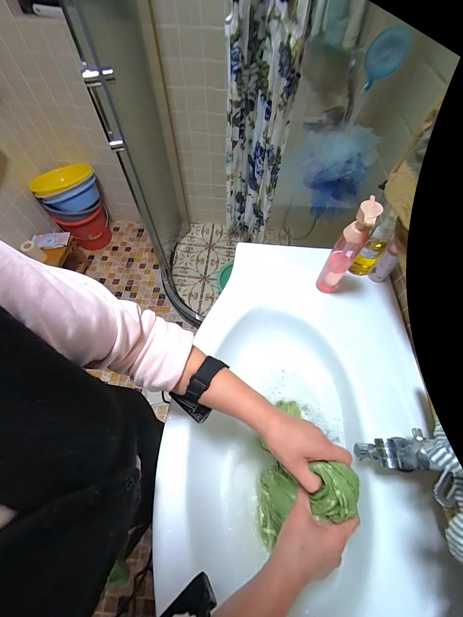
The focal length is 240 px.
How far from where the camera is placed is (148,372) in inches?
12.62

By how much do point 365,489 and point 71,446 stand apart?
0.49 m

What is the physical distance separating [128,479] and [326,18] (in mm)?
1849

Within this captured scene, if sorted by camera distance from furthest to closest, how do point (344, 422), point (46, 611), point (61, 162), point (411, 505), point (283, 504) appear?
point (61, 162) > point (344, 422) > point (411, 505) > point (283, 504) > point (46, 611)

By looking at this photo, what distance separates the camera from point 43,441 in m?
0.20

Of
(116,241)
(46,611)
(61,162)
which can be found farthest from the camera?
(116,241)

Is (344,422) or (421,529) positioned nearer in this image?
(421,529)

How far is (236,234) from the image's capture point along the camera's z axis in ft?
2.46

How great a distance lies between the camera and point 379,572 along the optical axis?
0.39 metres

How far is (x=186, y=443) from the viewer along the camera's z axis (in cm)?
47.7

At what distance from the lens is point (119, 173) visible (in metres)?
1.78

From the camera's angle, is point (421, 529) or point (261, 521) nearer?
point (421, 529)

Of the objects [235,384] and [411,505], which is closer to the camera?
[235,384]

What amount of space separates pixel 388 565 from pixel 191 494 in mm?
340

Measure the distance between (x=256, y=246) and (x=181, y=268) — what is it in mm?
1179

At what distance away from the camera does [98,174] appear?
187.2cm

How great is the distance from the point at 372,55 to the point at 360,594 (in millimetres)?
917

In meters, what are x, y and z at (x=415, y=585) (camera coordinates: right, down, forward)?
(0.281, 0.425, 0.371)

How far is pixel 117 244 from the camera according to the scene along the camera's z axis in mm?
2106

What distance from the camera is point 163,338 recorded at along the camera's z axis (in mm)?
325

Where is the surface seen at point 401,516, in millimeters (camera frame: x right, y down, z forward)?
(287, 350, 408)

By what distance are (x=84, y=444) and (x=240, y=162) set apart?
1.959 ft

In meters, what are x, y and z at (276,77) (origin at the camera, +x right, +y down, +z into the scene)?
(0.080, -0.412, 0.431)
